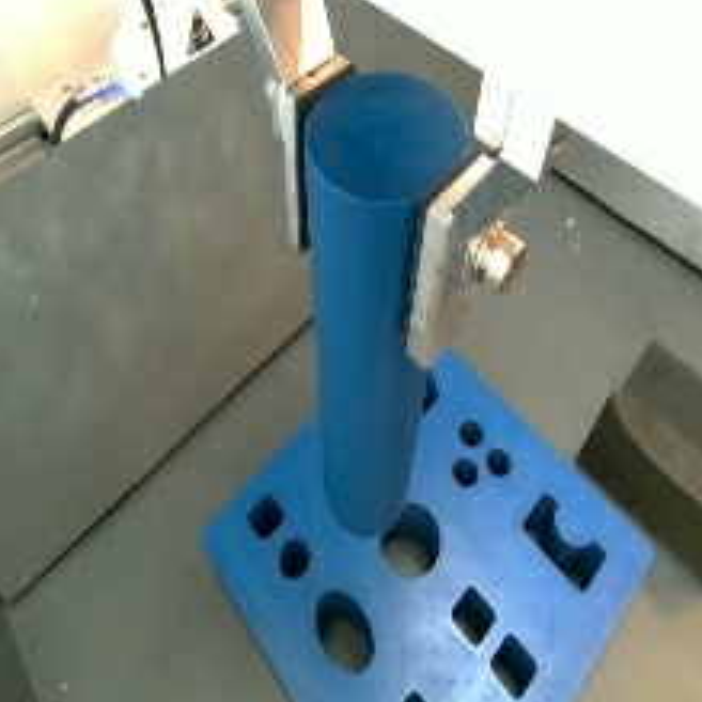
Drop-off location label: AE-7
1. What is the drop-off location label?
The drop-off location label is AE-7.
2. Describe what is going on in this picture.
A metal gripper is holding a blue cylinder upright above a blue board with holes of various shapes. The board rests on a dark grey surface, with grey panels and a dark block around it.
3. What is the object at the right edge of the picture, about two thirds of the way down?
It is a dark block with a curved face.
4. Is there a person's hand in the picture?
No, there isn't.
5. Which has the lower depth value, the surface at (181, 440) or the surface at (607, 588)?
surface at (607, 588)
